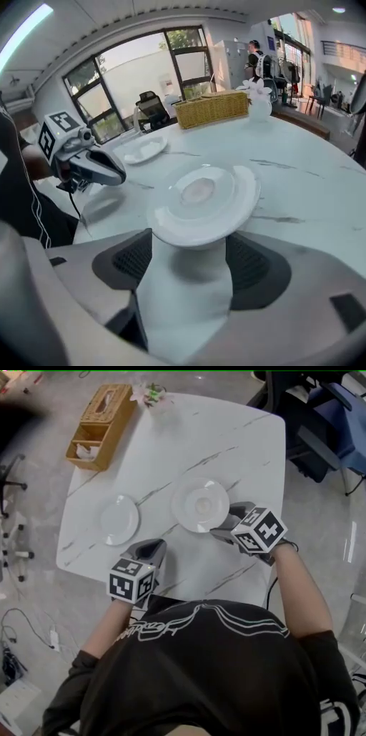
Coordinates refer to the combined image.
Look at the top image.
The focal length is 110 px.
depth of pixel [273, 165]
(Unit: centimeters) 16.8cm
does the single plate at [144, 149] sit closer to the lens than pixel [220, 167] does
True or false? false
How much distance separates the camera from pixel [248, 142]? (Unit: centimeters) 23.6cm
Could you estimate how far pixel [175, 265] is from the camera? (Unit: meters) 0.111m
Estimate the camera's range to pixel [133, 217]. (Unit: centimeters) 17.5cm
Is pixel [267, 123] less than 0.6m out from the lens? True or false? true
